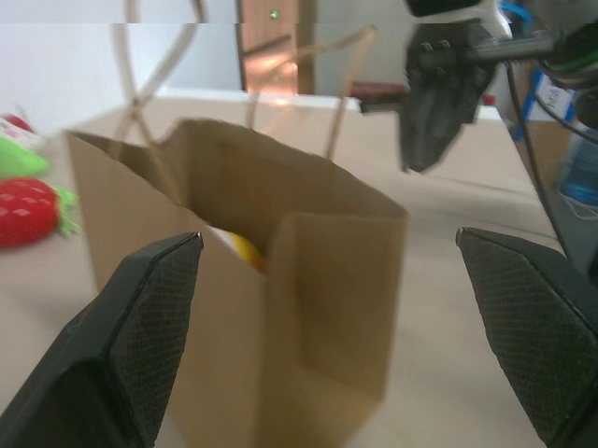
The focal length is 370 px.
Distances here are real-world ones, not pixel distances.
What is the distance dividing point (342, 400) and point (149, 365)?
0.19 meters

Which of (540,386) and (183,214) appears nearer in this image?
(540,386)

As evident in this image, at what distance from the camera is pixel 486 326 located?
0.09 metres

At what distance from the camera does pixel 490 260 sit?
87 millimetres

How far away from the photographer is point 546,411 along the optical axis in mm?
66

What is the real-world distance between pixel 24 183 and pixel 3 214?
4.5 cm

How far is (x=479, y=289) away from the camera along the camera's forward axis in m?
0.09

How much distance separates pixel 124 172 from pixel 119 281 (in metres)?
0.12

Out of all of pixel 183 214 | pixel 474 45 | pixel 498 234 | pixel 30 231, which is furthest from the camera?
pixel 30 231

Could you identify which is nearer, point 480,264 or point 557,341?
point 557,341

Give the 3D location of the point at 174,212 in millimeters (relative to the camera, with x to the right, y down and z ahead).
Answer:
(-48, -4, 143)

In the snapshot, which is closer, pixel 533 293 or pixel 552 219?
pixel 533 293

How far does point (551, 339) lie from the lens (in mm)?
65

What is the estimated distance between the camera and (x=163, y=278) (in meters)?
0.07

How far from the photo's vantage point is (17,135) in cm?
51.3

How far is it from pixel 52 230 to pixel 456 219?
0.43m

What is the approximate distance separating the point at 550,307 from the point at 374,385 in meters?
0.18

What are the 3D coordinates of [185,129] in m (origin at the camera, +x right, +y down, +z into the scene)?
(-0.081, -0.067, 0.260)

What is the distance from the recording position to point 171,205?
14.4 cm

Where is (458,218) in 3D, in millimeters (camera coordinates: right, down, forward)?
(171, -5, 399)

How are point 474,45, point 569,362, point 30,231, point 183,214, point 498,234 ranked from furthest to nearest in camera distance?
point 30,231 → point 474,45 → point 183,214 → point 498,234 → point 569,362

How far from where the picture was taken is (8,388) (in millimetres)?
249
